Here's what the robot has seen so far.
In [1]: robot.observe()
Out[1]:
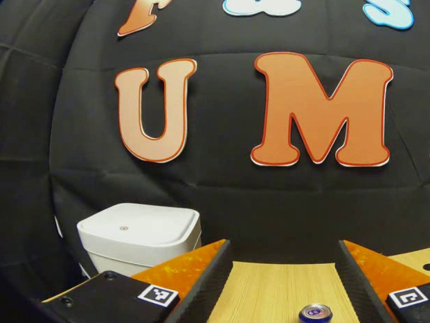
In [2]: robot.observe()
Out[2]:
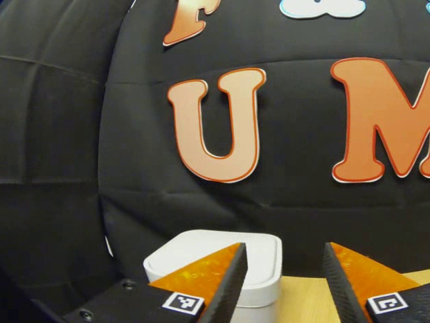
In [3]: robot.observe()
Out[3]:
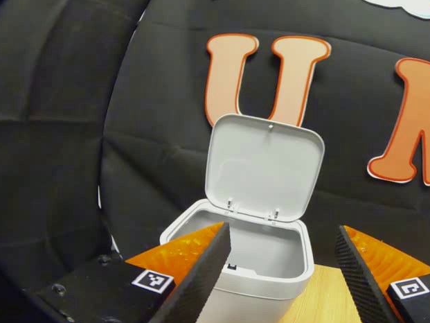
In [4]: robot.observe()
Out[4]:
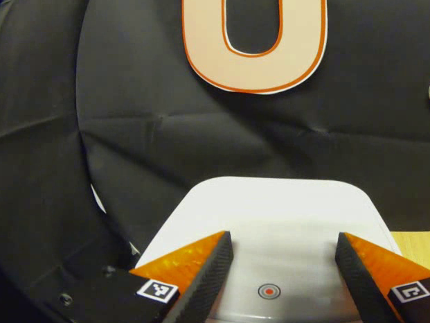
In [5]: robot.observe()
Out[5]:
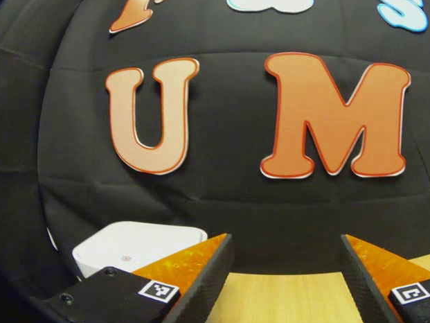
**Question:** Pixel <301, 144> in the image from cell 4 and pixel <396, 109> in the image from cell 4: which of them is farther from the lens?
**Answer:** Pixel <301, 144> in the image from cell 4, I'd say.

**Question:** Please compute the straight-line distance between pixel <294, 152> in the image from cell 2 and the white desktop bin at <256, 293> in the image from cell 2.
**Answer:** My estimate is 0.363 metres.

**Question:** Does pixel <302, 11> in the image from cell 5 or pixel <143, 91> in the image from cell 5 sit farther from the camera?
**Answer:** That's pixel <143, 91> in the image from cell 5.

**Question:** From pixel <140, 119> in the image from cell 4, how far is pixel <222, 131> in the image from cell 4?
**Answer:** Just about 0.212 metres.

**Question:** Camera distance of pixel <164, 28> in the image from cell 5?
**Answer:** It's 0.481 metres away.

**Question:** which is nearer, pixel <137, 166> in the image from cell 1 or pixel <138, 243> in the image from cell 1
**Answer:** It looks like pixel <138, 243> in the image from cell 1 is nearer.

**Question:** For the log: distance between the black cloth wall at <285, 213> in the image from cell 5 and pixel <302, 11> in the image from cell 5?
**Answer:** I get 0.539 metres.

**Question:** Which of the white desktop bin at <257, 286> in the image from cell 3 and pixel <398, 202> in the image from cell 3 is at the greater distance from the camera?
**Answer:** Pixel <398, 202> in the image from cell 3 is further.

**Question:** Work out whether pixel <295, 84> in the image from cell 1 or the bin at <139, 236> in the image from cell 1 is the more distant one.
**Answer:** Probably pixel <295, 84> in the image from cell 1.

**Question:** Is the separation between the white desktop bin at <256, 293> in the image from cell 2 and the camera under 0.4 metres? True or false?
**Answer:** true

